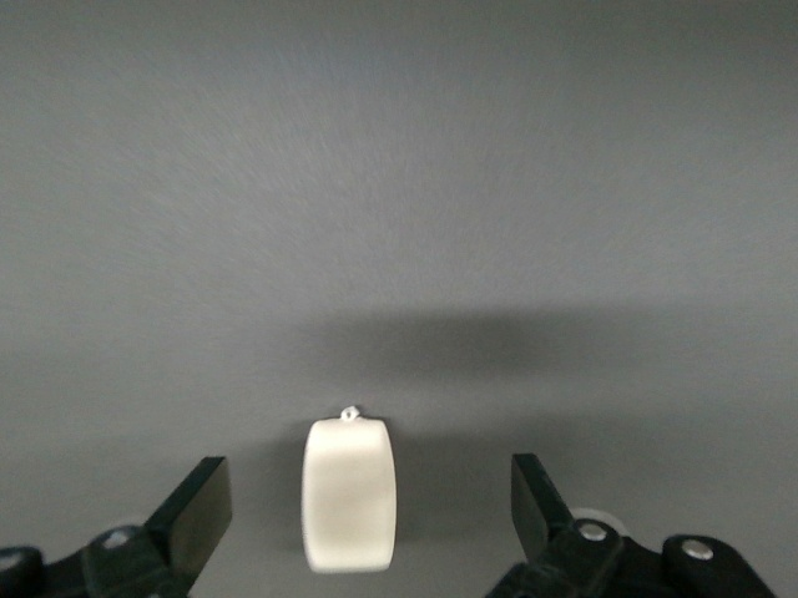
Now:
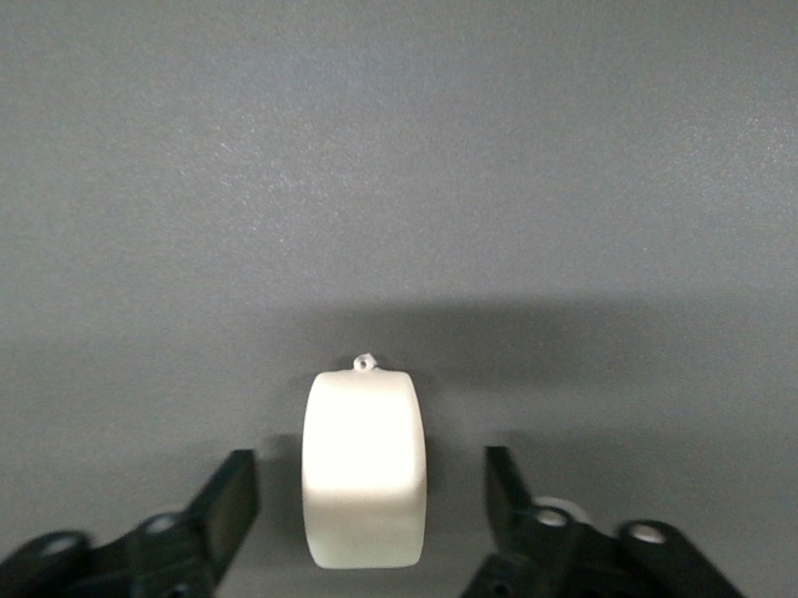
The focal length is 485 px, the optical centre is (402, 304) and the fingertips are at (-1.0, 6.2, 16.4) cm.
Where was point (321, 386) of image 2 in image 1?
[315, 433]
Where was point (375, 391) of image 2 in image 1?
[358, 435]
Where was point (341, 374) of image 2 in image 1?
[331, 422]
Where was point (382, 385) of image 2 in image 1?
[363, 431]
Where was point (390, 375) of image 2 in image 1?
[370, 423]
